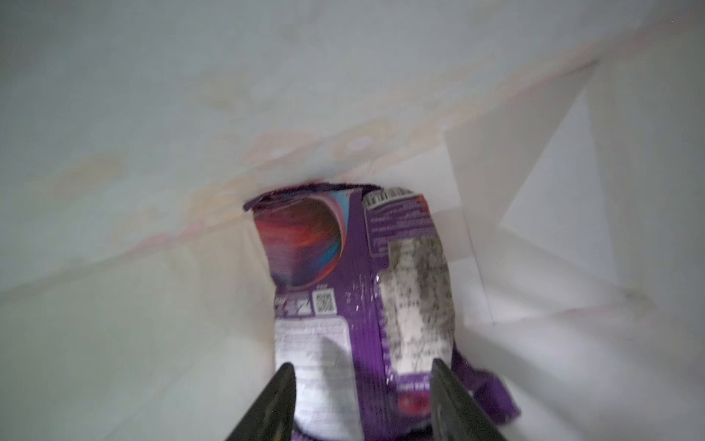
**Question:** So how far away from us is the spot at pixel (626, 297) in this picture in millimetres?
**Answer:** Somewhere near 144 millimeters.

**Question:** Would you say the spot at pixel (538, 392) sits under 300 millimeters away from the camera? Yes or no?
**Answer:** yes

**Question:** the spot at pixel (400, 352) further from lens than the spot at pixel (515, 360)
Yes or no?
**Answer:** no

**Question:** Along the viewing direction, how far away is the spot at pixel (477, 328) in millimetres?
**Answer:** 161 millimeters.

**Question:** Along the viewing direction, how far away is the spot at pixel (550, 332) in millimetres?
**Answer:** Roughly 145 millimeters from the viewpoint.

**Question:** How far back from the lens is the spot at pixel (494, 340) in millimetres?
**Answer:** Somewhere near 153 millimeters.

